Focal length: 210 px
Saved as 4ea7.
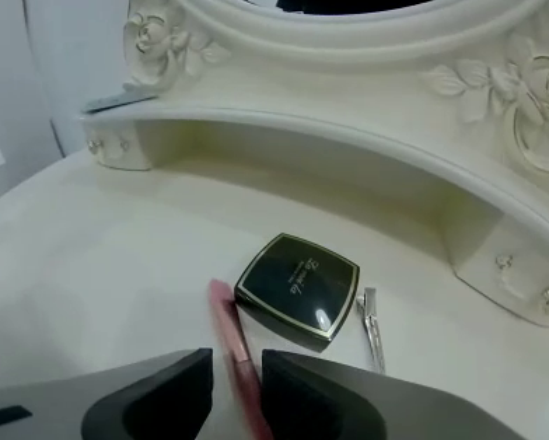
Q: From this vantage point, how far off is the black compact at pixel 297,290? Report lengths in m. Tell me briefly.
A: Depth: 0.121 meters.
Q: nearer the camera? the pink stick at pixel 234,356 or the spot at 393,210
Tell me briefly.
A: the pink stick at pixel 234,356
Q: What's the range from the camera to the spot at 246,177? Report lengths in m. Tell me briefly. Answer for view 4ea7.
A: Approximately 0.270 meters.
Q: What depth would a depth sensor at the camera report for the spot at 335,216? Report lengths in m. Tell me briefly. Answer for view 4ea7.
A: Estimated at 0.219 meters.
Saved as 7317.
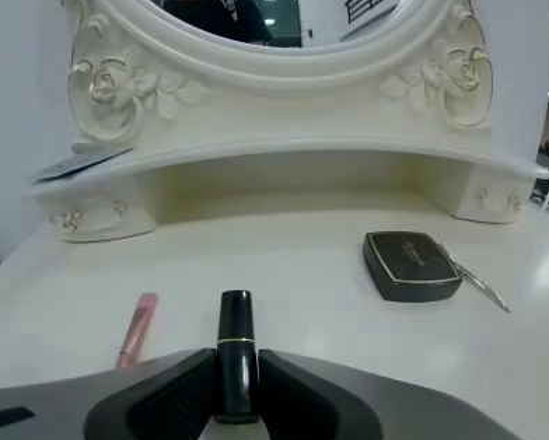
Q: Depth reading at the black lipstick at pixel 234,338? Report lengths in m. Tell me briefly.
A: It's about 0.104 meters away.
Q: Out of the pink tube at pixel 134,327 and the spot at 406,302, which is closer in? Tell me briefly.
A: The pink tube at pixel 134,327.
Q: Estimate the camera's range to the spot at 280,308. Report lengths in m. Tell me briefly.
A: About 0.140 meters from the camera.
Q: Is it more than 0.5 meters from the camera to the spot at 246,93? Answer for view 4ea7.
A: no
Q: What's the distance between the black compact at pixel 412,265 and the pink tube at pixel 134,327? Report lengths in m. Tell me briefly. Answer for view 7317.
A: That's roughly 0.207 meters.
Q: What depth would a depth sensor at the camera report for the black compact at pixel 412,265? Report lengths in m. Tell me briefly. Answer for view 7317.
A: The camera is 0.147 meters from the black compact at pixel 412,265.
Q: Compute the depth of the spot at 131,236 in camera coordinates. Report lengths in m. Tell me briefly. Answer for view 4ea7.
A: About 0.169 meters from the camera.
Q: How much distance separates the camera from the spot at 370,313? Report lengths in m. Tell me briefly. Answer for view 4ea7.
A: About 0.133 meters.
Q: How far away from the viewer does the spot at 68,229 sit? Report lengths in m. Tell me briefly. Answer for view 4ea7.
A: Maybe 0.166 meters.
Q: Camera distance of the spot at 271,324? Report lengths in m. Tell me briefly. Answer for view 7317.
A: Its depth is about 0.128 meters.
